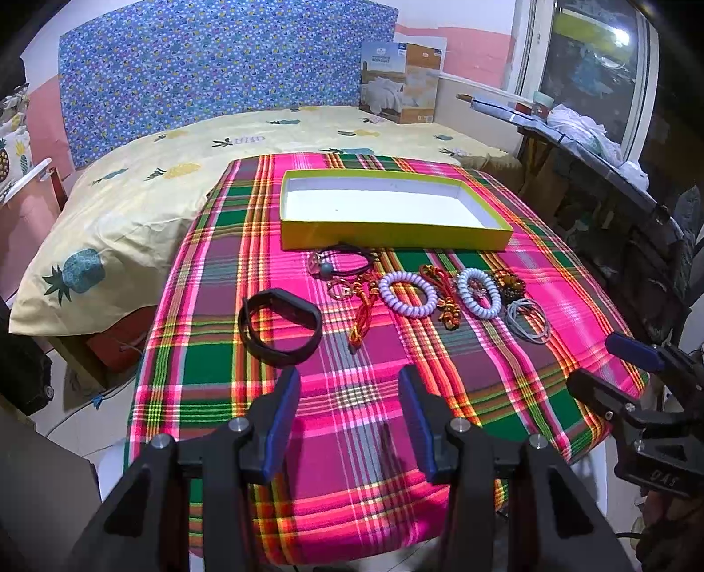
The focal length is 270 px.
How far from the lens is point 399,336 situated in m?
0.21

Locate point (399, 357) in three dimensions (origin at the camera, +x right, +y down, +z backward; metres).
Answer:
(0.035, 0.052, -0.192)

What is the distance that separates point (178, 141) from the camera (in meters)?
0.84

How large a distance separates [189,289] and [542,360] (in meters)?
0.32

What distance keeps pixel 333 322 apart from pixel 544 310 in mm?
231

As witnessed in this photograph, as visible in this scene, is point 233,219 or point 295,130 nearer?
point 233,219

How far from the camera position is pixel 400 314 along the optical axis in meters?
0.22

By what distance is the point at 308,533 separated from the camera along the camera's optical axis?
99 millimetres

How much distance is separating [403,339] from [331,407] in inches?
3.06

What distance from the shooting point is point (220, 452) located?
0.193 ft

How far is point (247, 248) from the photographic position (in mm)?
263

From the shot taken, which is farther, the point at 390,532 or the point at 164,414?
the point at 164,414

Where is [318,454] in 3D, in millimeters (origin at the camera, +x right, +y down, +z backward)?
(-19, 97, -135)

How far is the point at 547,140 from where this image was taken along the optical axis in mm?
506

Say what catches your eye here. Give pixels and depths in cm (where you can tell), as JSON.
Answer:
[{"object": "cluttered shelf", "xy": [597, 144]}, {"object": "plaid tablecloth", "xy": [352, 396], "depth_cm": 16.6}, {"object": "pineapple sheet", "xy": [152, 188], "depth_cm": 51.8}, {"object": "red cord", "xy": [362, 314]}, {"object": "black wristband", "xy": [280, 327], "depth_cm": 20.1}, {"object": "black cord bracelet", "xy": [348, 263]}]

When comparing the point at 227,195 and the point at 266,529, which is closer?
the point at 266,529

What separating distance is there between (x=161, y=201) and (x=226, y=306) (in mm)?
452

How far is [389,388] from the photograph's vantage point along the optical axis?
172 millimetres
